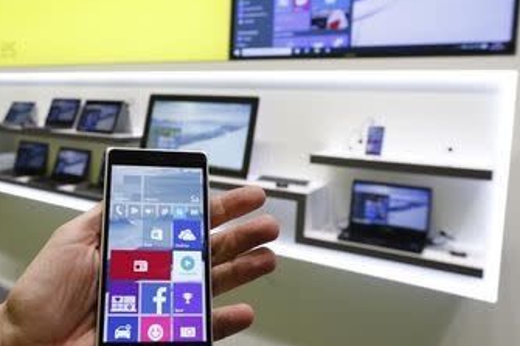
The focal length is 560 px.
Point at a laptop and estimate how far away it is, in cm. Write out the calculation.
Pixel: (388, 216)
Endpoints: (350, 211), (429, 221)
Size in pixels = sqrt((429 - 350)^2 + (221 - 211)^2) = 80 px
True size: about 34.5 cm
Distance = focal length * true size / size in pixels = 560 * 34.5 / 80 = 241.5 cm
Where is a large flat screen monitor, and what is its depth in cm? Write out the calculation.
Pixel: (205, 128)
Endpoints: (148, 115), (252, 138)
Size in pixels = sqrt((252 - 148)^2 + (138 - 115)^2) = 107 px
True size: about 54.7 cm
Distance = focal length * true size / size in pixels = 560 * 54.7 / 107 = 286.3 cm
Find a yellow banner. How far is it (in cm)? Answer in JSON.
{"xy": [81, 10], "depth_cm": 347.9}
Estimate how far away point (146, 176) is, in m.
1.644
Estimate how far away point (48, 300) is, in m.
1.508
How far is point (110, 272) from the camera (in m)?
1.549
